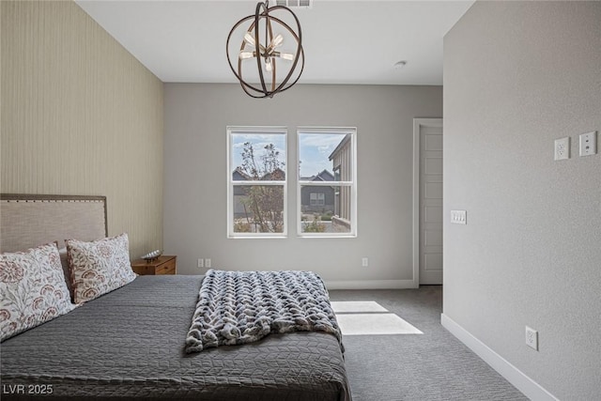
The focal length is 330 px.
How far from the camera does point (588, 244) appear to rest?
1.64 meters

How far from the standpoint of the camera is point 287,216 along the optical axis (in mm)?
4523

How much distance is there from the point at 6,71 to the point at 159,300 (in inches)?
65.0

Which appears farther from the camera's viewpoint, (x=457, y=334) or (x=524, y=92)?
(x=457, y=334)

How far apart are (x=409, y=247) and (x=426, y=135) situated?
5.14 ft

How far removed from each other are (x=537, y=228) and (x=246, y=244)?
332 centimetres

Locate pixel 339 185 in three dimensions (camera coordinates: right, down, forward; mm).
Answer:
(539, -208, 4629)

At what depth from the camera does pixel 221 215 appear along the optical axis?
4.46 meters

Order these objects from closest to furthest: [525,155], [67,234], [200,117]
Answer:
[525,155] < [67,234] < [200,117]

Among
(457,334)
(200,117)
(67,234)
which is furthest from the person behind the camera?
(200,117)

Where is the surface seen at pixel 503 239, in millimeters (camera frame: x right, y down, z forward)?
(1397, 265, 2299)

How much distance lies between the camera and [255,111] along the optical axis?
14.6 ft

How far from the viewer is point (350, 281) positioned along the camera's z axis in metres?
4.54

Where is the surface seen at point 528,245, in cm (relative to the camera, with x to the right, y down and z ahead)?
(140, 28, 206)

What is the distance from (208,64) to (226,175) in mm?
1378

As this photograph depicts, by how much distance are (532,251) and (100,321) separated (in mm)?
2483

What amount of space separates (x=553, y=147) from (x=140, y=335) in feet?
7.78

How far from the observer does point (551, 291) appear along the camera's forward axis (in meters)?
1.88

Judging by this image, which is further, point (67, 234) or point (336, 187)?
point (336, 187)

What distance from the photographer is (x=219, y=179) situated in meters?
4.46

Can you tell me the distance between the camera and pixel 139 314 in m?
1.86

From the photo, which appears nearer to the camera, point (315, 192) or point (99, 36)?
point (99, 36)

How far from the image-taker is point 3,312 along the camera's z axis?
1.52 metres
